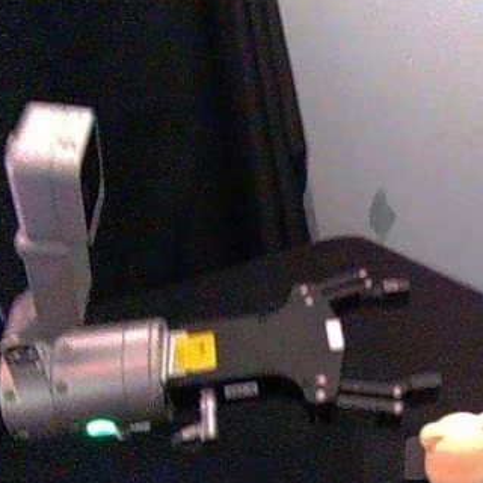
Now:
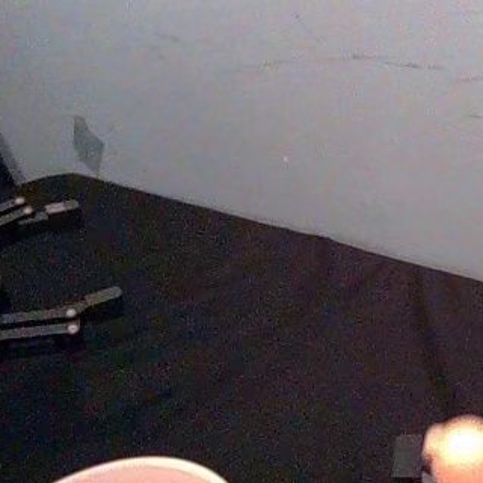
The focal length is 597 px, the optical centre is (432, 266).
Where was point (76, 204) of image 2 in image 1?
[407, 286]
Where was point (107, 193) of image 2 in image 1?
[390, 259]
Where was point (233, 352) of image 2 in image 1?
out of view
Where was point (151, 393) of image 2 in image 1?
hidden
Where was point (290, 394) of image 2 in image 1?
out of view
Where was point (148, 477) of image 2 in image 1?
out of view
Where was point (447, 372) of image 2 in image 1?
out of view
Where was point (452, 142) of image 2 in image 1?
out of view
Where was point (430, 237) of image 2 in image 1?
out of view
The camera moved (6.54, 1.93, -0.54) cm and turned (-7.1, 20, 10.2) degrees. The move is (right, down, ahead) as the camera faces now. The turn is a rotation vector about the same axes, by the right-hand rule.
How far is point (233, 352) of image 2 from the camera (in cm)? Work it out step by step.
Match in image 1: out of view, so can't triangulate
Depth by eye ~ 45.0 cm
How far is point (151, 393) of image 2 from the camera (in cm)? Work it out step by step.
Match in image 1: hidden, so can't triangulate
Depth by eye ~ 41.9 cm
